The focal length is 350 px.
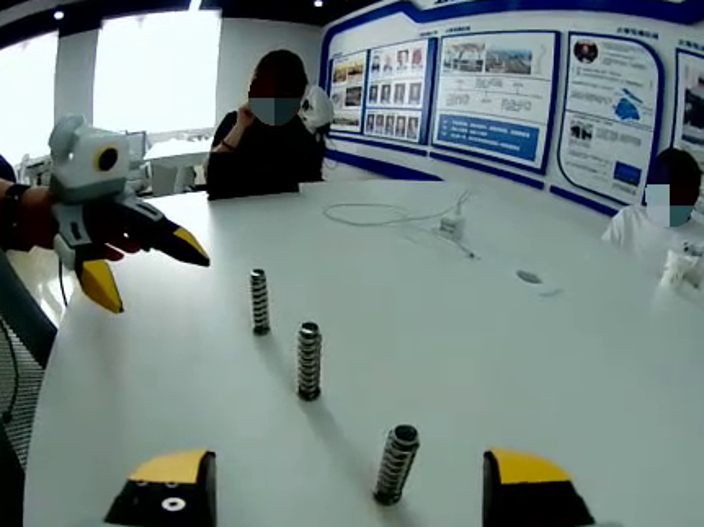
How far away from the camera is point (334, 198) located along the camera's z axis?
80.8 centimetres

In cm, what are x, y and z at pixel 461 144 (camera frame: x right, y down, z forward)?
(91.5, -101.9, 267.7)

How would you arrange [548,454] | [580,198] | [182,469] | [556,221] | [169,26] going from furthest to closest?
[169,26] → [580,198] → [556,221] → [548,454] → [182,469]

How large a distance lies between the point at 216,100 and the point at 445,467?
4.827 metres

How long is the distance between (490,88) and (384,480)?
9.134 feet

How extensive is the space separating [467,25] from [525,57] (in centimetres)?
67.0

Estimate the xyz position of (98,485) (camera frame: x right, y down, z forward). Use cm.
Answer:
(-15.1, 12.7, 12.8)

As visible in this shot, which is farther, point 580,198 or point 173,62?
point 173,62

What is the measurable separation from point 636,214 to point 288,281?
122.9 cm

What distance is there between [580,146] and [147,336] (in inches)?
93.45

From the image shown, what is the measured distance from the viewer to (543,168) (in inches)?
81.19

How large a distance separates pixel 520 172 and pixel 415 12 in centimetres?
199.0

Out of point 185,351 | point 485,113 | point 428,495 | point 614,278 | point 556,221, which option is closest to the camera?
point 428,495

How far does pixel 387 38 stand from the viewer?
3.151m

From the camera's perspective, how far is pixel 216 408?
0.679 feet

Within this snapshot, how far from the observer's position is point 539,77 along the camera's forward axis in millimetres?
1865

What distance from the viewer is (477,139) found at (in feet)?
8.218

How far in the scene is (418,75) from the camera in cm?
290.8

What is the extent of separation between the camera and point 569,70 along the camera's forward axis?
1653 millimetres

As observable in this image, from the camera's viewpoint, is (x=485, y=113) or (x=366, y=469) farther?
(x=485, y=113)

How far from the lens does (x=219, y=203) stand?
0.722 meters

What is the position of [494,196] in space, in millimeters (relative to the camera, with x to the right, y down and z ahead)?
(492, -240, 1110)

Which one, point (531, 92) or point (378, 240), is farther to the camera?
point (531, 92)
